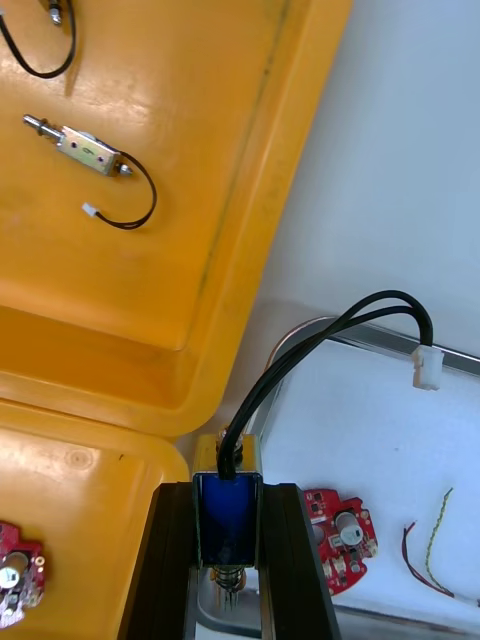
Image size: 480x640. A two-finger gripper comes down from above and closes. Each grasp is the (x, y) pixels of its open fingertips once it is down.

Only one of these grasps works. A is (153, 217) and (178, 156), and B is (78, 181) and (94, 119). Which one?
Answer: B

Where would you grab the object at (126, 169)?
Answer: [[82, 184], [106, 120]]

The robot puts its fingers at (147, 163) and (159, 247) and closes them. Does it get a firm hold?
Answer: No

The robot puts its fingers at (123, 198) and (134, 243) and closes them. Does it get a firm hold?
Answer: Yes

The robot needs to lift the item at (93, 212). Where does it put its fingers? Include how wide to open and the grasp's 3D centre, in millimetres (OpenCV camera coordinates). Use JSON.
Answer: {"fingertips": [[120, 192], [137, 247]], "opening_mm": 32, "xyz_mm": [-59, -52, 226]}

